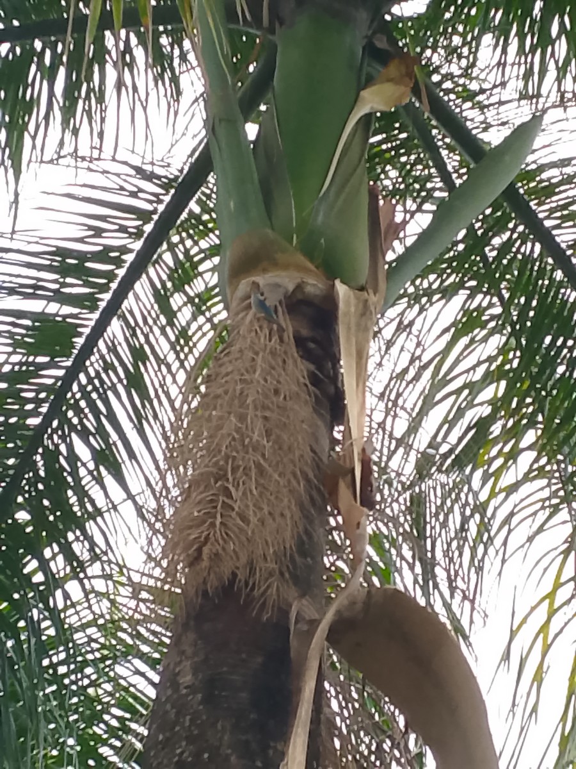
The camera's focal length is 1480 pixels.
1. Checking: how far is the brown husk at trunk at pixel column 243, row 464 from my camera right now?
3.53 metres from the camera.
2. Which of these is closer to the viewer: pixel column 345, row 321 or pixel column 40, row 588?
Should be pixel column 345, row 321.
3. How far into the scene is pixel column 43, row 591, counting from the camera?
Estimated at 5.11 metres.
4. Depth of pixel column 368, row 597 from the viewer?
Roughly 3.38 metres from the viewpoint.
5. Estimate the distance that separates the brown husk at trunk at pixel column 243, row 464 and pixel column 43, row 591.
The distance is about 1.82 metres.
